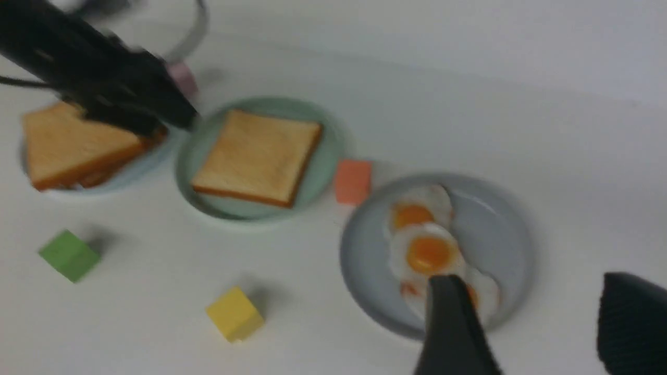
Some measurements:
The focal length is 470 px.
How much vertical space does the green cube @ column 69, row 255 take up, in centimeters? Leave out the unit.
3.6
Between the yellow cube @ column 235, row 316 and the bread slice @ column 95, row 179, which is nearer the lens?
yellow cube
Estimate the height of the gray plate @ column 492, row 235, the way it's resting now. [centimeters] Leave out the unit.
1.8
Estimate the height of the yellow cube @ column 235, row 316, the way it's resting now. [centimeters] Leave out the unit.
3.6
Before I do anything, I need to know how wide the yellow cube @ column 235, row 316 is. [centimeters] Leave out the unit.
3.5
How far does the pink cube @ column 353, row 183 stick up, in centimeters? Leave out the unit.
3.9
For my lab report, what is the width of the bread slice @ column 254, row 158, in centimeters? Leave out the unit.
11.3
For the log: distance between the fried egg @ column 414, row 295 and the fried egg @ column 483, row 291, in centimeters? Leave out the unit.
6.4
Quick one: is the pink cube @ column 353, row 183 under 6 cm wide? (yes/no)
Yes
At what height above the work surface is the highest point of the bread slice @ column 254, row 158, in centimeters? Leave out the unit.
2.9
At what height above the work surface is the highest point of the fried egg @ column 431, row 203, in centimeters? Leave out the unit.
1.8
